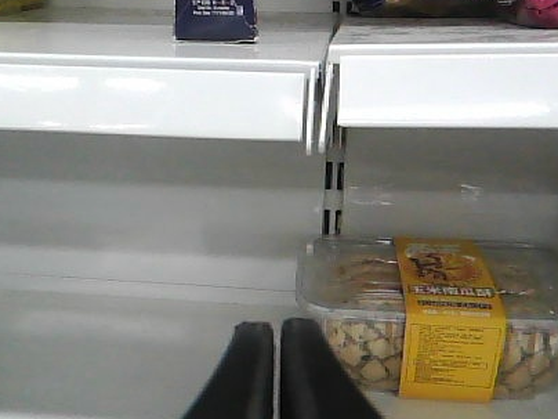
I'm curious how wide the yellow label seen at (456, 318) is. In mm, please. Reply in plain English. A grasp on the yellow label seen at (456, 318) requires a jaw opening of about 71 mm.
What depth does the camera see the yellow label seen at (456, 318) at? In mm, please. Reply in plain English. The yellow label seen at (456, 318) sits 512 mm from the camera.
